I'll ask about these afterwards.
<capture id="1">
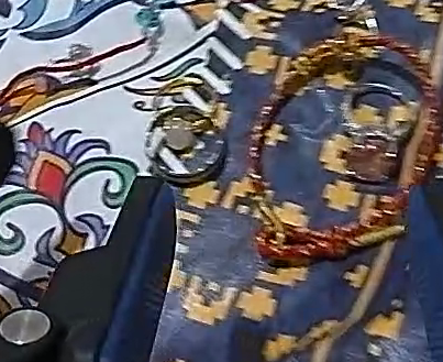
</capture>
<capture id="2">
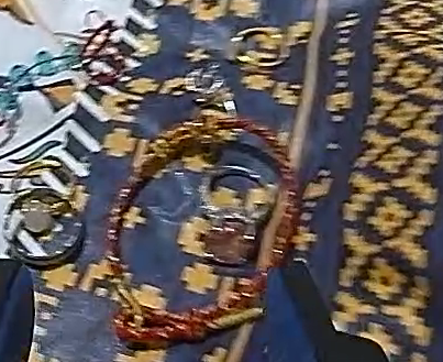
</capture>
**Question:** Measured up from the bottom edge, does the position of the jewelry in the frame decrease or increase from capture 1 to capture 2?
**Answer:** decrease

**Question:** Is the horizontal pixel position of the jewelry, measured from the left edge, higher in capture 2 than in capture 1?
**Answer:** no

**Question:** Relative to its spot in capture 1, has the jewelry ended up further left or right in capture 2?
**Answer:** left

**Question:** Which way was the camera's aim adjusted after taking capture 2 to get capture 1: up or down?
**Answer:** down

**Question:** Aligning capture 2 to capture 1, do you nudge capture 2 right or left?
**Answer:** right

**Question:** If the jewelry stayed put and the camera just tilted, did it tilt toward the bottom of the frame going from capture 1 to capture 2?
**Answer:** no

